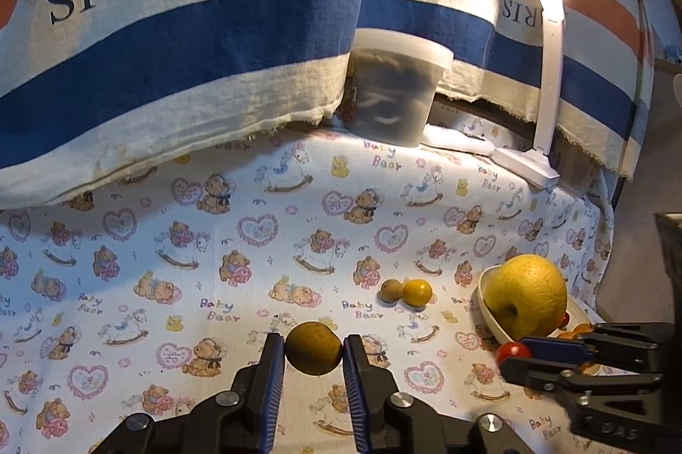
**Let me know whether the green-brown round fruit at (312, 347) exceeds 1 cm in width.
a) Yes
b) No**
a

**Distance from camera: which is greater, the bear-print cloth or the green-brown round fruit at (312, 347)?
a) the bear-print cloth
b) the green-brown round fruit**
a

